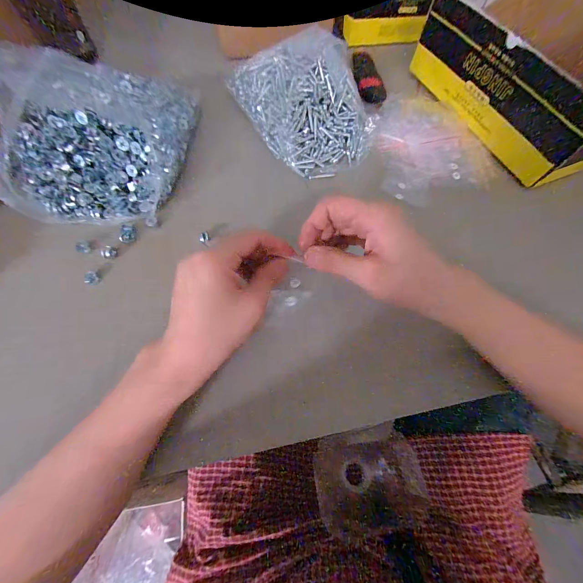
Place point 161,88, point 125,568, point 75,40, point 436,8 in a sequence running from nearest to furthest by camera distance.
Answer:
1. point 161,88
2. point 436,8
3. point 75,40
4. point 125,568

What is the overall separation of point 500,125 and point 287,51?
31.6 cm

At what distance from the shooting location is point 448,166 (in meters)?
0.362

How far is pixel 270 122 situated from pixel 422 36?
29.5 centimetres

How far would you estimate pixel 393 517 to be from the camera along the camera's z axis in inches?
12.65

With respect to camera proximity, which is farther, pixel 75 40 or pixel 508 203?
pixel 75 40

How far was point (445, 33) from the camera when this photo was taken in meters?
0.380

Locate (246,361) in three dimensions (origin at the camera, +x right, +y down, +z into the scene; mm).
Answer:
(-46, 70, 257)

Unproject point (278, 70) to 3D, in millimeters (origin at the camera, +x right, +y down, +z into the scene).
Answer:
(-19, -312, 361)

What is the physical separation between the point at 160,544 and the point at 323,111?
0.980m

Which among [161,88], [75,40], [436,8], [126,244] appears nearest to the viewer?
[126,244]

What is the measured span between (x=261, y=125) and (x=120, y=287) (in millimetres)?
290

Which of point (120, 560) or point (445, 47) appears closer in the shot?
point (445, 47)

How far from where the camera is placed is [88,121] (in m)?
0.312

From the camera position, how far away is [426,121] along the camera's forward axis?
38.5cm

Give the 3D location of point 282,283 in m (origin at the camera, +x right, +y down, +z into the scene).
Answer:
(-0.010, -0.008, 0.265)

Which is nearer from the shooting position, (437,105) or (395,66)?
(437,105)

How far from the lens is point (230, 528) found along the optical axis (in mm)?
332

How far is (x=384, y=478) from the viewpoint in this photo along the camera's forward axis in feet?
1.120

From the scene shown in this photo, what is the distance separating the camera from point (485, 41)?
33.6 cm

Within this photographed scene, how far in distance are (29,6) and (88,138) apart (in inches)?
12.08

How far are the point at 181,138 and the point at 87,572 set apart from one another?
3.086 feet

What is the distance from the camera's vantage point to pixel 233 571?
316mm
